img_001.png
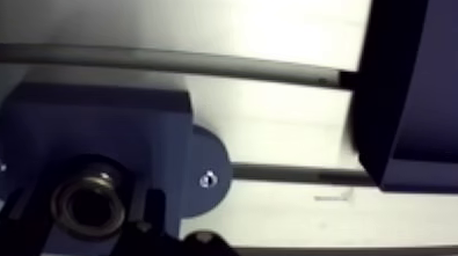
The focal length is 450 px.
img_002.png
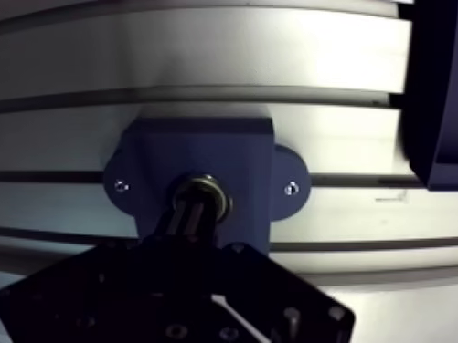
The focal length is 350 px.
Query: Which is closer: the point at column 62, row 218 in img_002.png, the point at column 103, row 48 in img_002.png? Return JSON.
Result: {"answer": "point at column 103, row 48 in img_002.png"}
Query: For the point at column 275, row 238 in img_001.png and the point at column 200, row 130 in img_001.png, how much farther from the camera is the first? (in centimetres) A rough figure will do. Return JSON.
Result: {"answer_cm": 4}
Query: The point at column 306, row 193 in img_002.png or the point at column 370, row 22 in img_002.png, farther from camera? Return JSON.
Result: {"answer": "point at column 306, row 193 in img_002.png"}
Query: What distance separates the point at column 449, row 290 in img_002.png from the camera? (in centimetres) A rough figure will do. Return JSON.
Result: {"answer_cm": 22}
